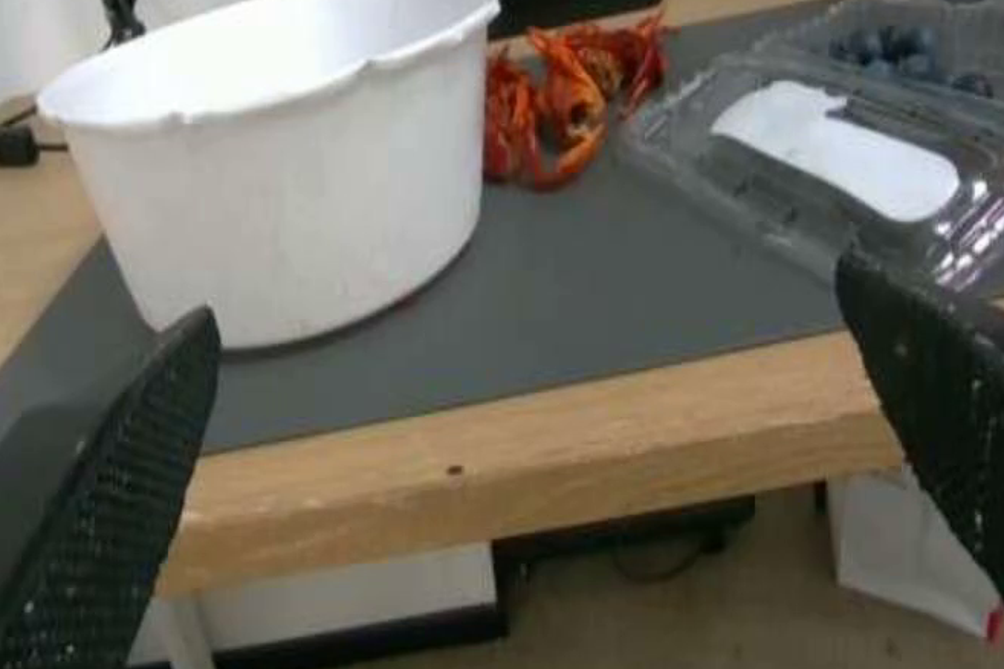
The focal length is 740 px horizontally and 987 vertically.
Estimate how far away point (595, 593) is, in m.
1.214
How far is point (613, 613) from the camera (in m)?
1.178
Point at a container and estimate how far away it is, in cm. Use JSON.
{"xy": [275, 151], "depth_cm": 28.8}
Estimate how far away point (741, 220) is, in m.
0.348
